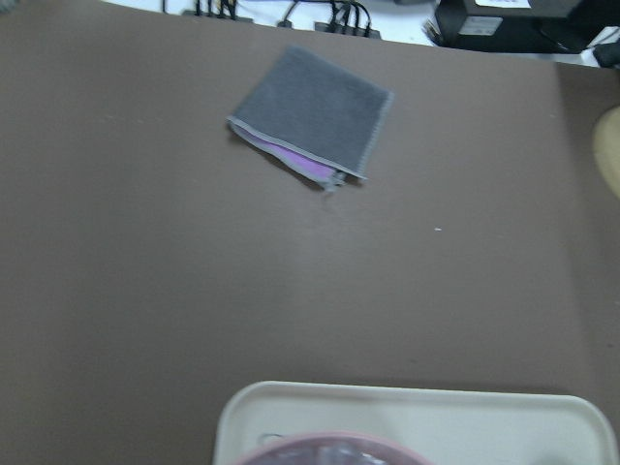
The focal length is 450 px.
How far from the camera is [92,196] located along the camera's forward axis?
1.234 ft

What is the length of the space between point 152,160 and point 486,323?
0.325 metres

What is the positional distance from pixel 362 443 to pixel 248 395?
10.4 centimetres

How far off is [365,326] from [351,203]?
4.44 inches

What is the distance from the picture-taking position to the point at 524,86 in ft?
1.639

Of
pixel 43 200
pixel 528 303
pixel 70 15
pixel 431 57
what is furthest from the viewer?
pixel 431 57

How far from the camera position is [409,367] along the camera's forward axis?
0.362 metres

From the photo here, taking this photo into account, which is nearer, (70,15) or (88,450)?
(88,450)

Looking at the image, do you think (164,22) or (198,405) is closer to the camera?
(198,405)

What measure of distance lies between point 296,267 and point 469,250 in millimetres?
161

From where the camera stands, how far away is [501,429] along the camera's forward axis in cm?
35.3

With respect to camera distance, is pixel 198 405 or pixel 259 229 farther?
pixel 259 229

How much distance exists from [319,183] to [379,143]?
0.079 metres

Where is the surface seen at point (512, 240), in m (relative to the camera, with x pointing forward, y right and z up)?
(0.423, 0.191, -0.009)

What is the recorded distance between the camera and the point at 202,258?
1.217ft

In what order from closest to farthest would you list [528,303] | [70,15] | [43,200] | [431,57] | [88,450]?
[88,450], [43,200], [528,303], [70,15], [431,57]

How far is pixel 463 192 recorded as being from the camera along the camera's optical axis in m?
0.435

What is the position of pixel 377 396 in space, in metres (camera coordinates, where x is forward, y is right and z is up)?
(0.347, 0.051, -0.128)

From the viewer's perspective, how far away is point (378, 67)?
478 mm

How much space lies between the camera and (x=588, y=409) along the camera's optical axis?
1.187ft

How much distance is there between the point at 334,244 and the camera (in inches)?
15.51

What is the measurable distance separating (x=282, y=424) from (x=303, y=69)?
1.080 feet

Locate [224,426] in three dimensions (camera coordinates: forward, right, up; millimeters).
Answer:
(314, -61, -137)
